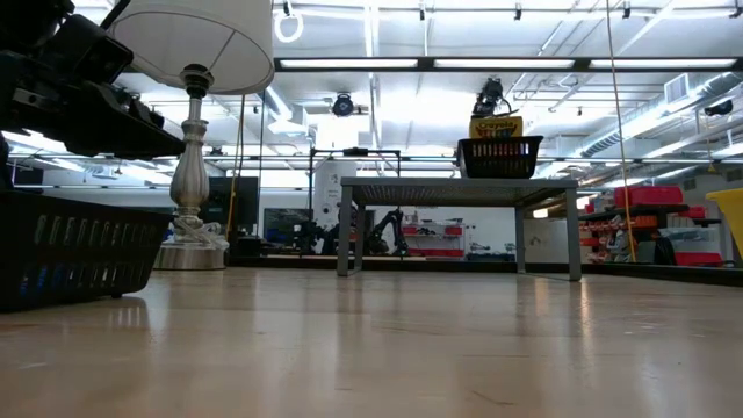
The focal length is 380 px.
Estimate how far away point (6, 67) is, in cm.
26.1
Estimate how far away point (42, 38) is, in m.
0.356
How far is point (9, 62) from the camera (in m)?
0.261
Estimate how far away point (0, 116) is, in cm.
26.2
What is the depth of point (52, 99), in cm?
32.7
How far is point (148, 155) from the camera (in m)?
0.369
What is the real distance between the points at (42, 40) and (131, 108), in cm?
9.8
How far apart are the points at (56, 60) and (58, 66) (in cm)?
0.5
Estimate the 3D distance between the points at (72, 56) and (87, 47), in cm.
1.5
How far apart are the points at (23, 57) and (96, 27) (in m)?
0.094
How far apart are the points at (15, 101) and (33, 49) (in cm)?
14.4
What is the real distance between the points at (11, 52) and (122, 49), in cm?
10.9
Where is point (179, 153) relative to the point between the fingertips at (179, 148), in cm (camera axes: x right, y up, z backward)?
-0.5, -0.4, -1.0
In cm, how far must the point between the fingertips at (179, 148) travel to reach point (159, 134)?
2.2
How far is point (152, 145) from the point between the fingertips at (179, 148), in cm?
2.3
